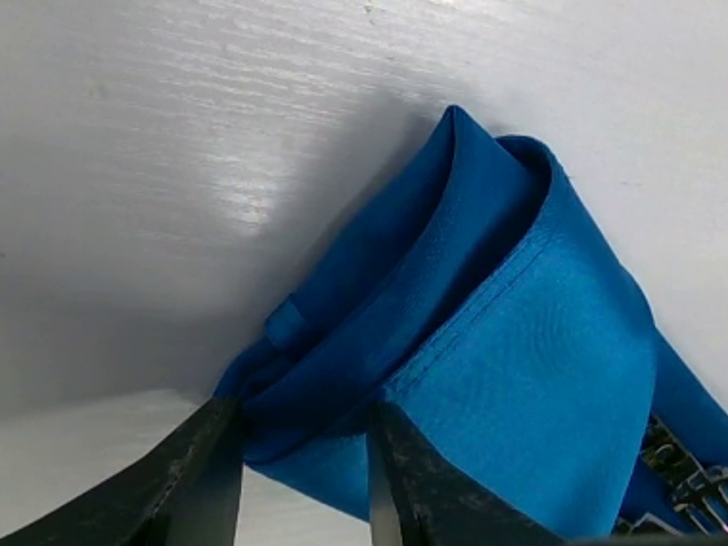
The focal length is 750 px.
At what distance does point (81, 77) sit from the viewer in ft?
0.385

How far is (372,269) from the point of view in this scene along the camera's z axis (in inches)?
5.94

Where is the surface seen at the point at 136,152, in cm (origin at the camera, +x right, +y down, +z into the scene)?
(-3.8, -2.0, 12.7)

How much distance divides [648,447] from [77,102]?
0.639ft

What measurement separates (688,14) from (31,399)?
160mm

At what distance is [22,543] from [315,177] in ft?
0.290

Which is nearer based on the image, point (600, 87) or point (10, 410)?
point (10, 410)

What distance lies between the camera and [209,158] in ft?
0.437

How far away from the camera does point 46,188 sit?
0.122 metres

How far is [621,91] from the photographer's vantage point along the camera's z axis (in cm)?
17.3

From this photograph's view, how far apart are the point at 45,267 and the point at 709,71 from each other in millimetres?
154

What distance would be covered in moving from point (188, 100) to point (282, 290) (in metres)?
0.044

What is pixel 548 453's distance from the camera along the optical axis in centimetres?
17.6

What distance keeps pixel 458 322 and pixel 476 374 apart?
1.5 centimetres

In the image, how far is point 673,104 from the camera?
0.598ft

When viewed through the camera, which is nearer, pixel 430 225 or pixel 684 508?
pixel 430 225

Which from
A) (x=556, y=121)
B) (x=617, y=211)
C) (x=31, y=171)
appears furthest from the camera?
(x=617, y=211)

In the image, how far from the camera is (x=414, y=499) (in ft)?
0.293

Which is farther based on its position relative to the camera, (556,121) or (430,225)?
(556,121)

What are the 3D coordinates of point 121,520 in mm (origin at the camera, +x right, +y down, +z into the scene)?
(-28, 28, 82)

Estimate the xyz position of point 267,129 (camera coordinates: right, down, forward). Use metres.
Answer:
(-0.017, -0.026, 0.136)

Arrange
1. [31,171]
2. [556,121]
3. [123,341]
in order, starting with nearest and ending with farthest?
[31,171]
[123,341]
[556,121]

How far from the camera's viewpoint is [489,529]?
0.261 feet
